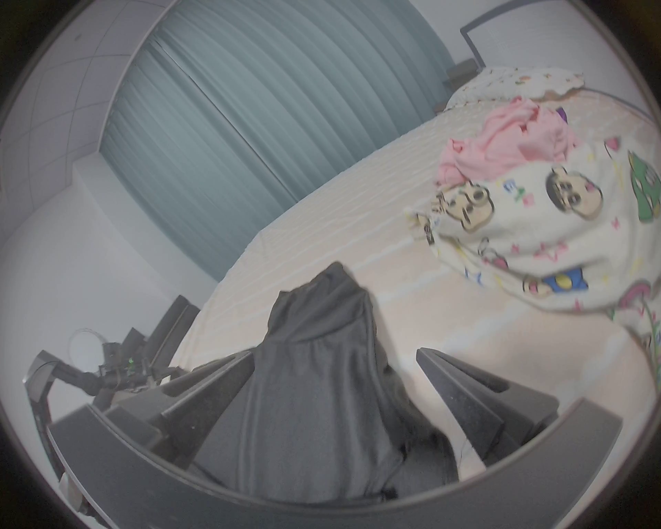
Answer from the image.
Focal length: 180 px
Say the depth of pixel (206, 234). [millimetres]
1771 millimeters
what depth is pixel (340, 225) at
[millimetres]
427 millimeters
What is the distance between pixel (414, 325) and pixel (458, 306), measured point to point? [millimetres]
45 millimeters
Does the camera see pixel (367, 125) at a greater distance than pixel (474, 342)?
yes
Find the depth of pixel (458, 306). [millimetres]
139 millimeters
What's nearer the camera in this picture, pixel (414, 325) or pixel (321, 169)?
pixel (414, 325)
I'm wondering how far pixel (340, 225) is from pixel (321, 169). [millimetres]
1084 millimeters
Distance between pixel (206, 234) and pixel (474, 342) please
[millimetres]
2294 millimeters
